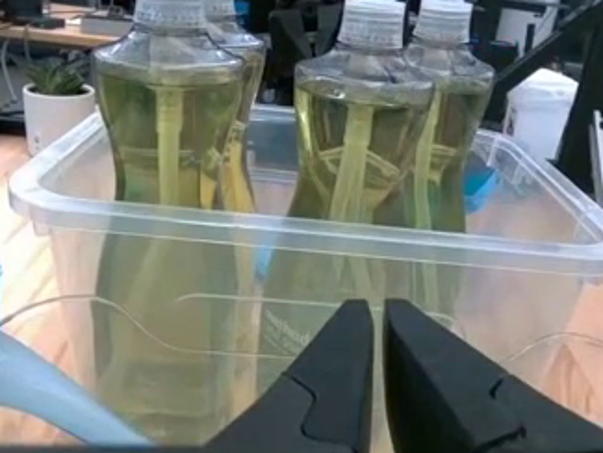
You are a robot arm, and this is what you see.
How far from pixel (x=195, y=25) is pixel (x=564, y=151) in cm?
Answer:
Approximately 65.8 centimeters
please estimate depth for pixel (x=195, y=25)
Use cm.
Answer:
Approximately 23.7 centimeters
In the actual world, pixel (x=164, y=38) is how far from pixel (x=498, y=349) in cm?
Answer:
Approximately 18.4 centimeters
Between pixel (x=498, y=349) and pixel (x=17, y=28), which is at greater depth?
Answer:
Pixel (x=17, y=28)
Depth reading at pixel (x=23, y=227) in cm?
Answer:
Approximately 52.6 centimeters
